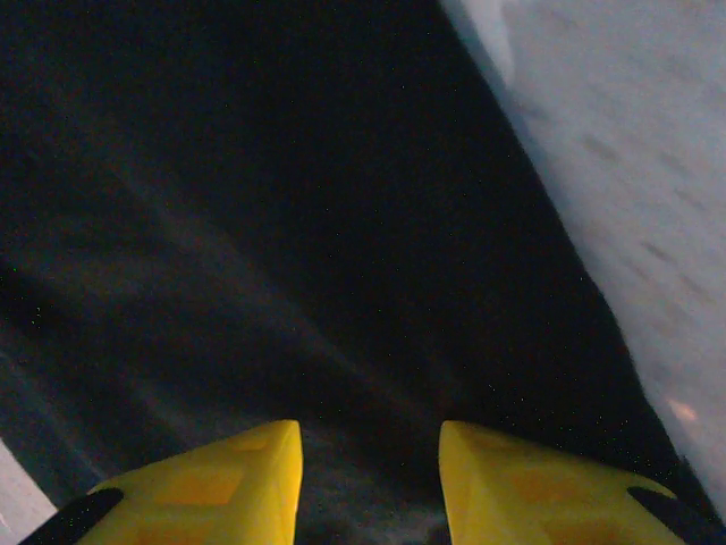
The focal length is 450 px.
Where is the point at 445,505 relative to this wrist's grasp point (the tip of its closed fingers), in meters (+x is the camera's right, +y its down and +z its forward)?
(0.017, 0.017, 0.007)

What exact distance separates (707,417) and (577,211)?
0.039m

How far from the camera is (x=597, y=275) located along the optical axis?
0.068 metres

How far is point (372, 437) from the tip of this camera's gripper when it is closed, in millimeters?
9

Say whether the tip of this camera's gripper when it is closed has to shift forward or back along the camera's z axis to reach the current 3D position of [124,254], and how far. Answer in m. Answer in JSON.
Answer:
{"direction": "forward", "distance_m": 0.023}

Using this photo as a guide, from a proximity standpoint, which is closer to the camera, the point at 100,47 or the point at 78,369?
the point at 100,47

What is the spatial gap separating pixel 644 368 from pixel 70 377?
16.6 centimetres

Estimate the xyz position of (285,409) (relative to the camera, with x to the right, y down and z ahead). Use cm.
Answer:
(-2.0, 3.3, 11.2)

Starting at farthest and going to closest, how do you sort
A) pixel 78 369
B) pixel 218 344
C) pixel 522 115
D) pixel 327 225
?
pixel 78 369 → pixel 218 344 → pixel 327 225 → pixel 522 115

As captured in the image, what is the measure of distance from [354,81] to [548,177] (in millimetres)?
34

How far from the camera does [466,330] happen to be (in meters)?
0.082

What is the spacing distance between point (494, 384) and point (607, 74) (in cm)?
5.4

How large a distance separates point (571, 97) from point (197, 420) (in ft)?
0.405

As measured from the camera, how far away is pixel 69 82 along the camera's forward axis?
9.6cm

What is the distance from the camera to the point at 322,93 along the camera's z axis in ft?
0.246

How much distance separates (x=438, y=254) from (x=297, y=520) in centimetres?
9.4

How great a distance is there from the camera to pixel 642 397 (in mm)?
73

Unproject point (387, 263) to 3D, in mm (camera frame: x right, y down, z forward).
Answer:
(4, -2, 83)

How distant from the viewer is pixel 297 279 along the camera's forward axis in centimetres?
9.3

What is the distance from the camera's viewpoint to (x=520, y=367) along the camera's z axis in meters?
0.080

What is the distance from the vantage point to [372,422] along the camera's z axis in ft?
0.328

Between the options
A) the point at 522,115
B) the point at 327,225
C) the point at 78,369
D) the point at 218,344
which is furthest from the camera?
the point at 78,369

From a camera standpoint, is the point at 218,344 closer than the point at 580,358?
No

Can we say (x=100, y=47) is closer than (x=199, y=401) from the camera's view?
Yes

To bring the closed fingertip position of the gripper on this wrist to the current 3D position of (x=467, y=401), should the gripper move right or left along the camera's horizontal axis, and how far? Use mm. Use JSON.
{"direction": "right", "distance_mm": 19}

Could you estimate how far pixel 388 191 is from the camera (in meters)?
0.077

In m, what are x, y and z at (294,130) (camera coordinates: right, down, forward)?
(-0.013, -0.027, 0.080)
